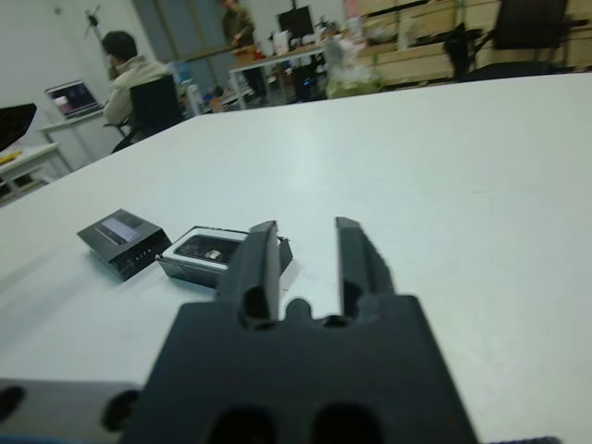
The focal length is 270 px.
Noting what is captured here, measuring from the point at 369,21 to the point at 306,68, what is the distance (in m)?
1.22

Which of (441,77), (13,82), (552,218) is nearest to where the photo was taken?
(552,218)

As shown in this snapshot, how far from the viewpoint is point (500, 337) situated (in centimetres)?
14.1

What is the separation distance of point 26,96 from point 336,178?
3.67m

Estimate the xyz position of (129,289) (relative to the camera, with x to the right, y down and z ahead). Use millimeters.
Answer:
(-155, 47, 242)

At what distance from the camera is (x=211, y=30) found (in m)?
3.99

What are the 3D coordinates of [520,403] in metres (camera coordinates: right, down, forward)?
(0.093, 0.072, 0.117)

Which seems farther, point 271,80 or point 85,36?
point 271,80

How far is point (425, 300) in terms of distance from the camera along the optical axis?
0.553 feet

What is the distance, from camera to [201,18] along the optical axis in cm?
384.7

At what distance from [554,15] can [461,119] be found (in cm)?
186.4

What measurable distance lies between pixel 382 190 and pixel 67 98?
3.28m

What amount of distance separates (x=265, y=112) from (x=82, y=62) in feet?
11.25

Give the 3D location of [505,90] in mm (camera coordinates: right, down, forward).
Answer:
(324, -239, 439)

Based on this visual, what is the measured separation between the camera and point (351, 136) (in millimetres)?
436

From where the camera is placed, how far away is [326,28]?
2.96 meters

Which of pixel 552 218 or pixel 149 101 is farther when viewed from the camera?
pixel 149 101

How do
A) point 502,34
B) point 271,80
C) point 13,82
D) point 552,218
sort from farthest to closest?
point 271,80 > point 13,82 > point 502,34 > point 552,218

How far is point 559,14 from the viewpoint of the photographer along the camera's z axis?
1.39m

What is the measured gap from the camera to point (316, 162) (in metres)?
0.38

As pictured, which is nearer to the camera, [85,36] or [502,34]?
[502,34]

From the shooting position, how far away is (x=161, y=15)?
345.6cm

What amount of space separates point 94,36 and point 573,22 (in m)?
4.24
